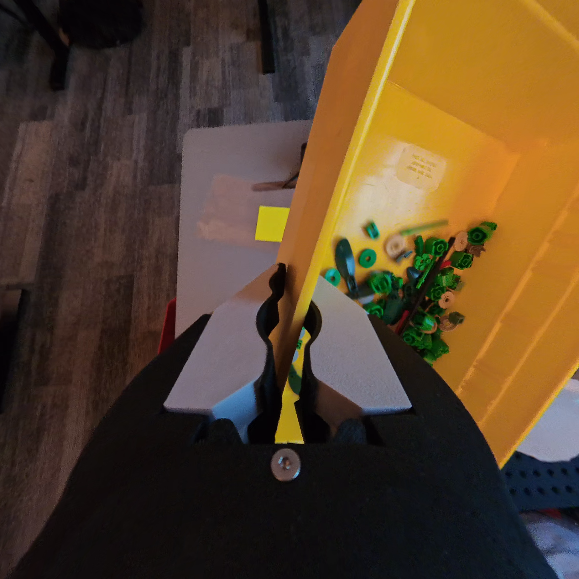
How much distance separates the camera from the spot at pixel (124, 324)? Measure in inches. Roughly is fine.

48 in

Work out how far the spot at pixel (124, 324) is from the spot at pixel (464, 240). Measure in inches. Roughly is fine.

54 in

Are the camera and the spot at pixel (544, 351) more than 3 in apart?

yes

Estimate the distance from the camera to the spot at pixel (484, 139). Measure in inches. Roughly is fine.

8 in

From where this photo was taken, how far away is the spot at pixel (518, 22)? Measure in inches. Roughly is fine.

5 in

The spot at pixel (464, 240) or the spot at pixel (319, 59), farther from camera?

the spot at pixel (319, 59)

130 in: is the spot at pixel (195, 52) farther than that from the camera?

no

